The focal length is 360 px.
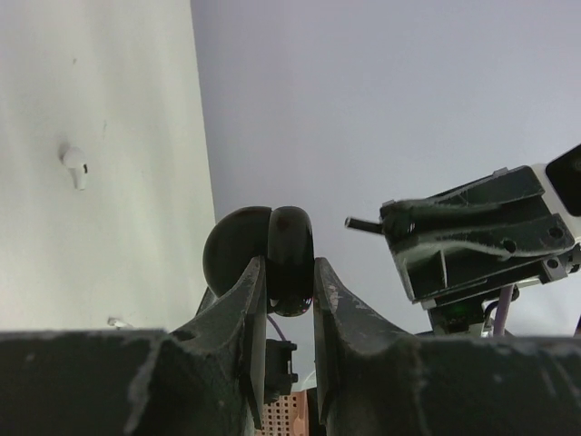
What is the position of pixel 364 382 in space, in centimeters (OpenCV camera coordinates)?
(0.9, 2.1, 4.6)

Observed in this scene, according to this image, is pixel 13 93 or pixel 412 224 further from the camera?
pixel 13 93

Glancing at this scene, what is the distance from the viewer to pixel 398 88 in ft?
2.32

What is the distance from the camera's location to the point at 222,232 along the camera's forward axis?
15.4cm

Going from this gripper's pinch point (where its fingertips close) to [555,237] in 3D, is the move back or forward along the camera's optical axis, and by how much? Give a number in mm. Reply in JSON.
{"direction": "forward", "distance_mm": 57}

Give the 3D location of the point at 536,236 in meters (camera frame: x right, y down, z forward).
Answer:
(0.139, 0.011, 0.202)

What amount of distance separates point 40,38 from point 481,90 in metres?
0.74

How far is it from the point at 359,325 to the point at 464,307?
0.28 m

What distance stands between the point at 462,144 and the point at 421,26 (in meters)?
0.25

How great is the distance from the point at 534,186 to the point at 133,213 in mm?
344

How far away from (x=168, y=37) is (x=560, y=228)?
1.637 ft

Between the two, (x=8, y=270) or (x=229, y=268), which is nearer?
(x=229, y=268)

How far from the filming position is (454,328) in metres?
0.33

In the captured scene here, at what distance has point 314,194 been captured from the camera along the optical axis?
780 mm

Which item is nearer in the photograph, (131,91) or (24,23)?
(24,23)

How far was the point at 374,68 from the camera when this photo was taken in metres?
0.69

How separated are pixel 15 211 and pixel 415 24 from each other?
70.5cm

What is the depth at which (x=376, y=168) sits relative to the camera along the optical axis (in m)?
0.76

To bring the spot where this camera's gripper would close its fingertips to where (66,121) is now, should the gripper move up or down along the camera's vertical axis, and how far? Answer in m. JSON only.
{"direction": "up", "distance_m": 0.089}

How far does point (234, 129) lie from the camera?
727 millimetres

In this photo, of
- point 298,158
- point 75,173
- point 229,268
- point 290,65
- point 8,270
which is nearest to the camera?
point 229,268

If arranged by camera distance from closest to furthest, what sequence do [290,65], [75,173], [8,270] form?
[8,270]
[75,173]
[290,65]

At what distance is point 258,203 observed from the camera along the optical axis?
0.79 metres

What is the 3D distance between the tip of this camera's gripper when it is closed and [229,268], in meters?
0.03

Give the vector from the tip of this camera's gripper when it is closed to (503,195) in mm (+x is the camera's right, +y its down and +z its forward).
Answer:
(128, -32, 64)

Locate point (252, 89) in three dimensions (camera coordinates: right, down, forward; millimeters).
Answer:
(-86, -253, 701)

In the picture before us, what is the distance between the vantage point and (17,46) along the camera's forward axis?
0.696 feet
